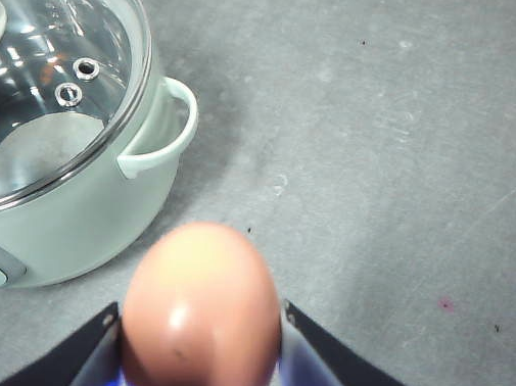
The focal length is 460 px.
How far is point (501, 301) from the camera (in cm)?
34.5
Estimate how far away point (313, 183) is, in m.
0.407
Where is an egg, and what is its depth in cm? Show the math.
Position in the image: (199, 310)
Endpoints: (122, 330), (280, 330)
Span in the image = 280 - 122 = 158 px
Real span: about 3.9 cm
Distance = focal length * real span / span in the image = 460 * 3.9 / 158 = 11.4 cm
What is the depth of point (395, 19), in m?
0.481
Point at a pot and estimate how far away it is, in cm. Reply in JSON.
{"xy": [22, 157], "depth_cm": 41.4}
